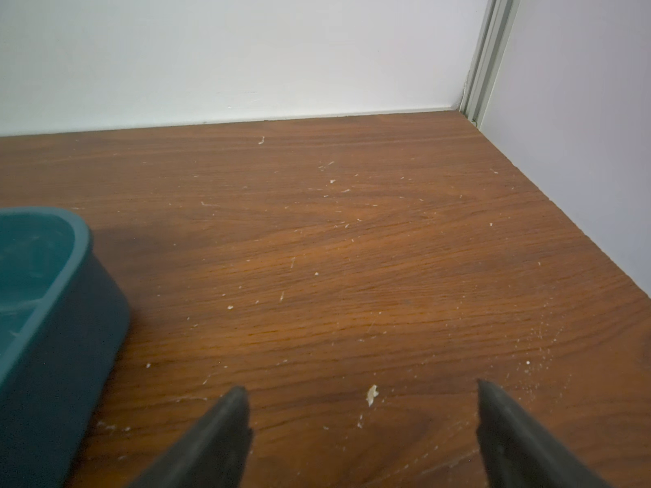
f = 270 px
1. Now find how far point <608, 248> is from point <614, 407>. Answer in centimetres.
About 20.2 cm apart.
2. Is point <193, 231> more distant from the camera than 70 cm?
nope
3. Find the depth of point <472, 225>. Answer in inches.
Close to 10.9 in.
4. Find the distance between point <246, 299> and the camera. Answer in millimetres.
220 mm or so.
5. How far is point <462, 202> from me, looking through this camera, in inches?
12.0 in from the camera.
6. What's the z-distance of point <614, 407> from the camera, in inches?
It's about 6.3 in away.
